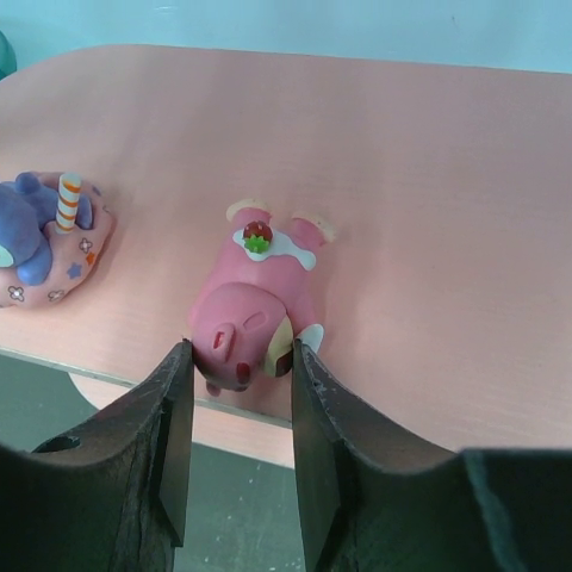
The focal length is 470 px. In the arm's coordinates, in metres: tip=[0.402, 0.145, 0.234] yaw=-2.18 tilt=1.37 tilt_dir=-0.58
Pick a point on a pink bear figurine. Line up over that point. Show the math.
Pink bear figurine: pixel (252, 309)
Going straight down, the gripper lands at: (246, 353)
Error right in the picture ≈ 0.004 m
Error up in the picture ≈ 0.009 m
Picture right, in the arm's axes = (cos(yaw), sin(yaw)) = (cos(-2.18), sin(-2.18)) = (-0.572, -0.820)
Picture up, in the arm's axes = (-sin(yaw), cos(yaw)) = (0.820, -0.572)
Move = error right * picture right + error up * picture up = 0.004 * (-0.572, -0.820) + 0.009 * (0.820, -0.572) = (0.005, -0.008) m
Goal = tip + move = (0.402, 0.145) + (0.005, -0.008) = (0.407, 0.137) m
Length of the move = sqrt(0.005^2 + (-0.008)^2) = 0.009 m
Already lined up (within 0.02 m)? 0.009 < 0.02, so yes
